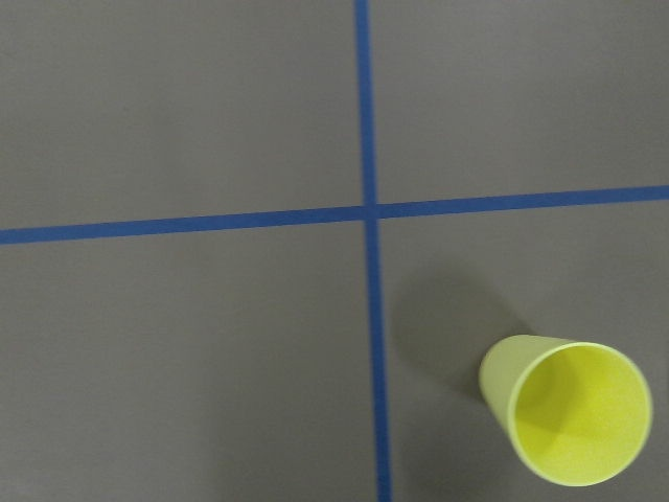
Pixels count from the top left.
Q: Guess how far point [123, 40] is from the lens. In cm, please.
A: 33.0 cm
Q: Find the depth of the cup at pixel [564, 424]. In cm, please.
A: 31.1 cm
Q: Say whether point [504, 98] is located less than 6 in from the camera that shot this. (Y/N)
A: N
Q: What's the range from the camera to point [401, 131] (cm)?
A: 33.4 cm
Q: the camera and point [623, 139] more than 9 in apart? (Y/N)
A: Y
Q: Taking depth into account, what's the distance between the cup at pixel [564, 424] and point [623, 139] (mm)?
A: 198 mm
